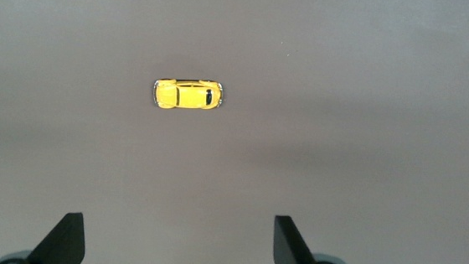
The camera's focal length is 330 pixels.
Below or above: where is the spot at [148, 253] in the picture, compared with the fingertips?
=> Below.
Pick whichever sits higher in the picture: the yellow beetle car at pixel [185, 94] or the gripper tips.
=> The yellow beetle car at pixel [185, 94].
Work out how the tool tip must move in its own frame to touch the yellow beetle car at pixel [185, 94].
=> 1.3 cm to the left, 3.5 cm up and 35.2 cm forward.
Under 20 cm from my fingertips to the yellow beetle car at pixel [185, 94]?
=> No.
